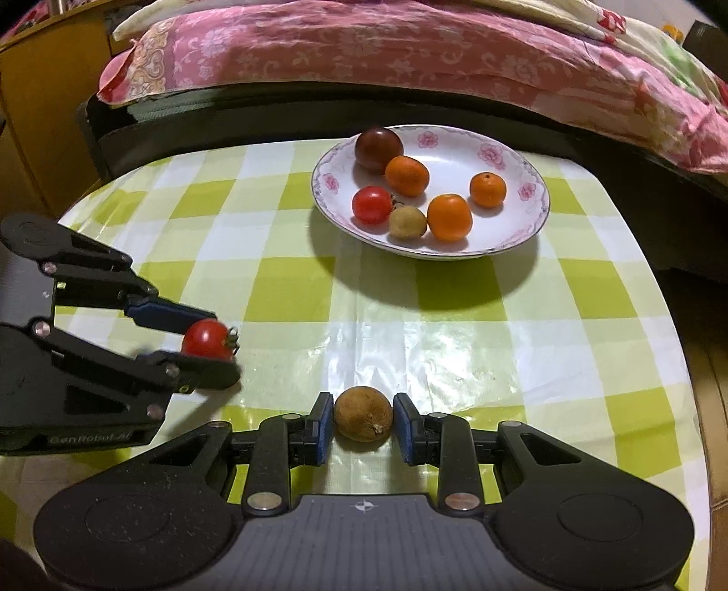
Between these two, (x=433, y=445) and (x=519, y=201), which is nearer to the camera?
(x=433, y=445)

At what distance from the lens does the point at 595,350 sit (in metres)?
0.182

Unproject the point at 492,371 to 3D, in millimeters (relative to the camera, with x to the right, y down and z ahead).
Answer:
(72, 29, 183)

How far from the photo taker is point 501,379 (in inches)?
7.05

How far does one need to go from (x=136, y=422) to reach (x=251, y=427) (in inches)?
2.92

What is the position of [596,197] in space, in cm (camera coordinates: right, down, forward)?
(23.3, -12.4, 26.7)

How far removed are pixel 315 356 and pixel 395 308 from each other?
2.29 inches

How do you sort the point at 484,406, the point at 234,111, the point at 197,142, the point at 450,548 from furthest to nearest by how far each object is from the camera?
the point at 197,142
the point at 234,111
the point at 484,406
the point at 450,548

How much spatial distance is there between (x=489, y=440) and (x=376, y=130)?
10.08 inches

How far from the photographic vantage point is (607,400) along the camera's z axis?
0.162 metres

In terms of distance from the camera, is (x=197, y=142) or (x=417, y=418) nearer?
(x=417, y=418)

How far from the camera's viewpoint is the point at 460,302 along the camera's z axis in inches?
8.31

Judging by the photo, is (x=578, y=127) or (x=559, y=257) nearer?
(x=559, y=257)

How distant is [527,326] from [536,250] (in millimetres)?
75

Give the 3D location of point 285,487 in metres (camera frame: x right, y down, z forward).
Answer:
(-0.017, 0.035, 0.062)

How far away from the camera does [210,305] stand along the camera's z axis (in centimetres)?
21.7

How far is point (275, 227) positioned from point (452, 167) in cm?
17.1

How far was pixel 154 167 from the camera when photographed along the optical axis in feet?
1.094

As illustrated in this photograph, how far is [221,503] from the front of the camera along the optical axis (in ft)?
0.170

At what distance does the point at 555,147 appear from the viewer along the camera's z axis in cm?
29.7

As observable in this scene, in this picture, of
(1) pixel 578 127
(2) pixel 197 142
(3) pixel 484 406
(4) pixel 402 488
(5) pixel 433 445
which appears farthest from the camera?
(2) pixel 197 142

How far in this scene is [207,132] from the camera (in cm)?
33.3

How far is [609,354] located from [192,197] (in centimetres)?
38.3
